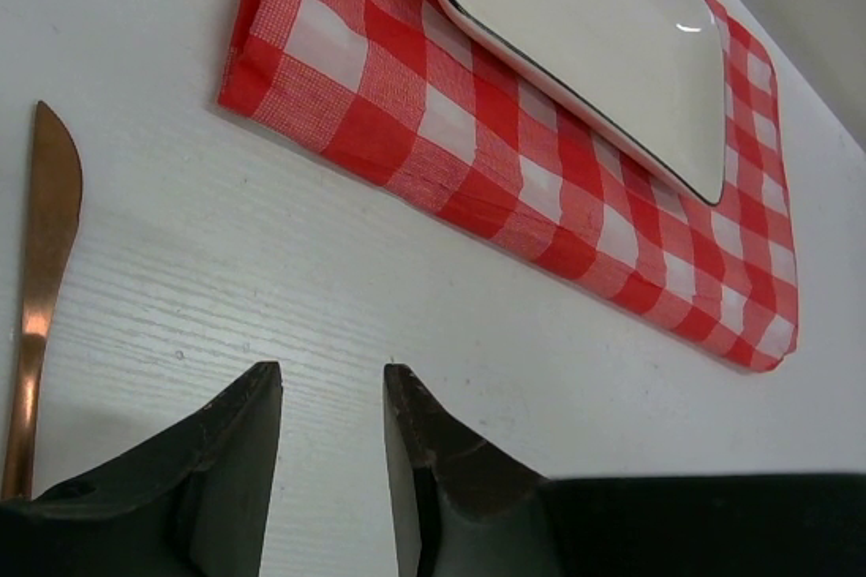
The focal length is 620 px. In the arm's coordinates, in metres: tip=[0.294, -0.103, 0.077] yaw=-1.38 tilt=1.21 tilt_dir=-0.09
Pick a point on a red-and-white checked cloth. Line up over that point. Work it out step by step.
Red-and-white checked cloth: at (348, 62)
Spot straight below the gripper: (219, 399)
Gap right in the image ≈ 0.033 m
Gap up in the image ≈ 0.125 m
Image right, in the arm's axes = (cos(yaw), sin(yaw)) = (cos(-1.38), sin(-1.38)) = (0.190, -0.982)
Image up, in the arm's axes = (-sin(yaw), cos(yaw)) = (0.982, 0.190)
Move = gap right * image right + gap up * image up = 0.033 * (0.190, -0.982) + 0.125 * (0.982, 0.190) = (0.129, -0.009) m
Target = tip + move = (0.294, -0.103) + (0.129, -0.009) = (0.423, -0.112) m
Length of the move = sqrt(0.129^2 + (-0.009)^2) = 0.129 m
Lined up before the move (within 0.02 m)? 0.129 >= 0.02, so no
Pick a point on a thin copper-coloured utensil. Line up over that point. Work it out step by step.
Thin copper-coloured utensil: at (56, 174)
Spot straight below the gripper: (219, 399)
Gap right in the image ≈ -0.058 m
Gap up in the image ≈ 0.065 m
Image right, in the arm's axes = (cos(yaw), sin(yaw)) = (cos(-1.38), sin(-1.38)) = (0.190, -0.982)
Image up, in the arm's axes = (-sin(yaw), cos(yaw)) = (0.982, 0.190)
Move = gap right * image right + gap up * image up = -0.058 * (0.190, -0.982) + 0.065 * (0.982, 0.190) = (0.053, 0.069) m
Target = tip + move = (0.294, -0.103) + (0.053, 0.069) = (0.347, -0.034) m
Length of the move = sqrt(0.053^2 + 0.069^2) = 0.087 m
Lined up before the move (within 0.02 m)? 0.087 >= 0.02, so no
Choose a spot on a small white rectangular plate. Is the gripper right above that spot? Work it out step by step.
Small white rectangular plate: at (579, 3)
Spot straight below the gripper: (219, 399)
Gap right in the image ≈ 0.184 m
Gap up in the image ≈ 0.220 m
Image right, in the arm's axes = (cos(yaw), sin(yaw)) = (cos(-1.38), sin(-1.38)) = (0.190, -0.982)
Image up, in the arm's axes = (-sin(yaw), cos(yaw)) = (0.982, 0.190)
Move = gap right * image right + gap up * image up = 0.184 * (0.190, -0.982) + 0.220 * (0.982, 0.190) = (0.251, -0.139) m
Target = tip + move = (0.294, -0.103) + (0.251, -0.139) = (0.545, -0.242) m
Length of the move = sqrt(0.251^2 + (-0.139)^2) = 0.287 m
Lined up (within 0.02 m)? 0.287 >= 0.02, so no
